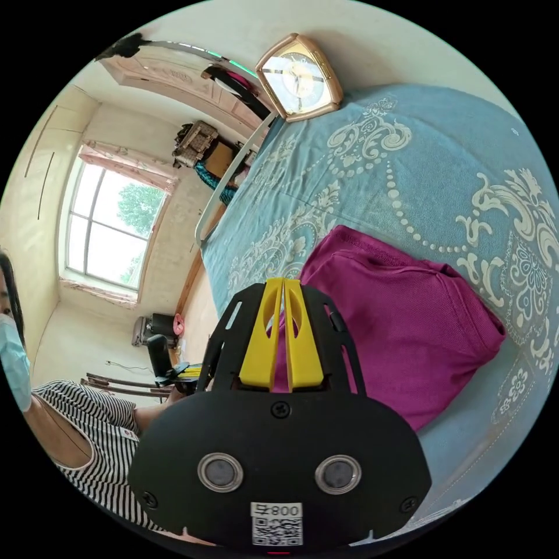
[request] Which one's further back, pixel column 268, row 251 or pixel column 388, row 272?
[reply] Pixel column 268, row 251.
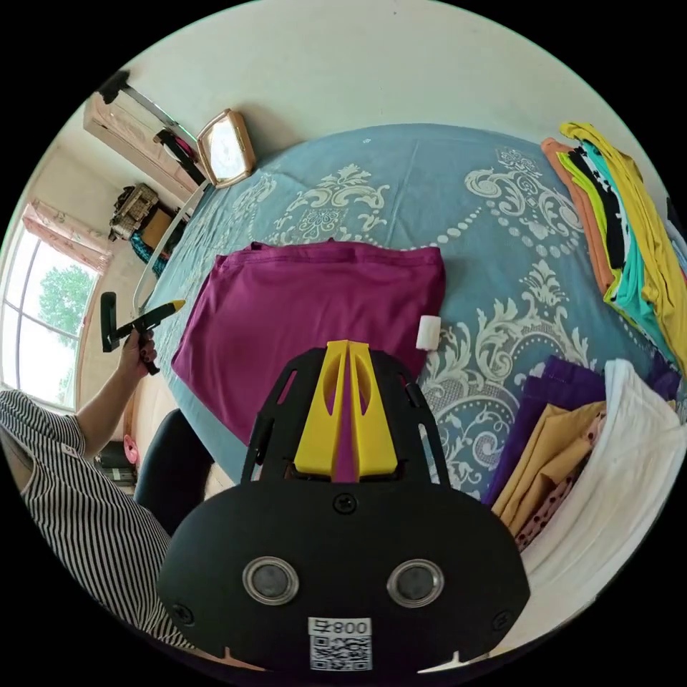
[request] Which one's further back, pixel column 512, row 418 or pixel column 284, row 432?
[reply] Pixel column 512, row 418.
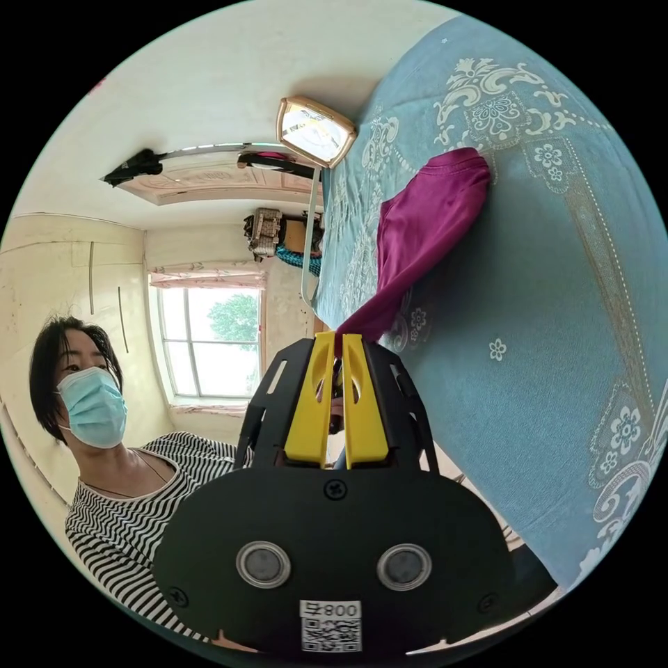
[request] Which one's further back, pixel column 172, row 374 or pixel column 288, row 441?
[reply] Pixel column 172, row 374.
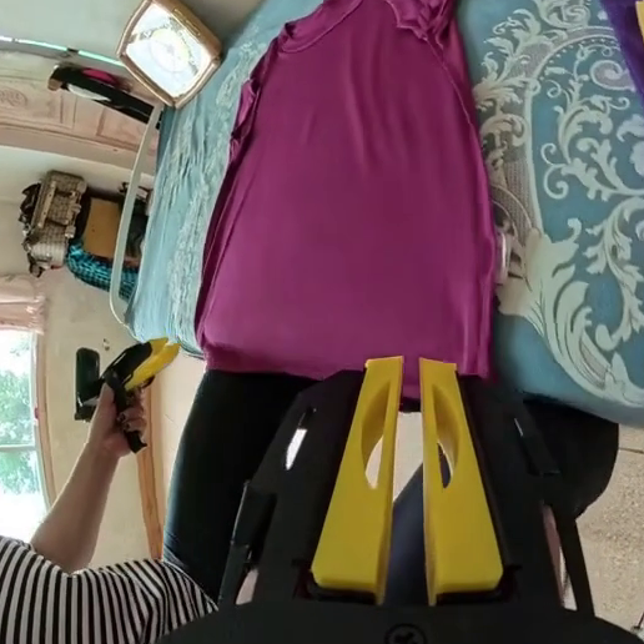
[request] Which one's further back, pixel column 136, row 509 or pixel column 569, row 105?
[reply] Pixel column 136, row 509.
